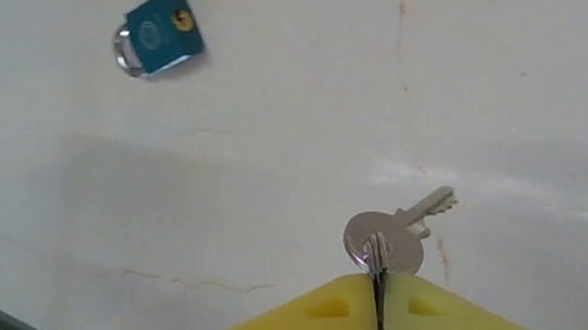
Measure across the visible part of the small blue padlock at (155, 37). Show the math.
Real size ≈ 2.4 cm
Opposite edges: (140, 5), (169, 67)
Size in the image = sqrt((169 - 140)^2 + (67 - 5)^2) = 68 px
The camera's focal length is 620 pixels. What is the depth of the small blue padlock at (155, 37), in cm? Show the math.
Depth = focal length * real size / size in the image = 620 * 2.4 / 68 = 21.9 cm
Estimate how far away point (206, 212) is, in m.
0.243
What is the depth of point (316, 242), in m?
0.215
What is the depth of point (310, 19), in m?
0.191
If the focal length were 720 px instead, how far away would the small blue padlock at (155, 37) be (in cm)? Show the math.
Depth = focal length * real size / size in the image = 720 * 2.4 / 68 = 25.4 cm
